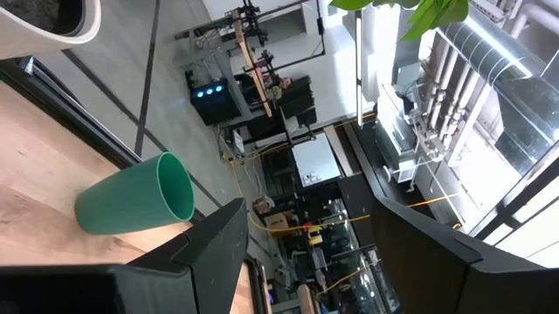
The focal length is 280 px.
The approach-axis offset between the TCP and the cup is 15.1 cm.
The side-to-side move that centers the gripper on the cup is 15.4 cm left.
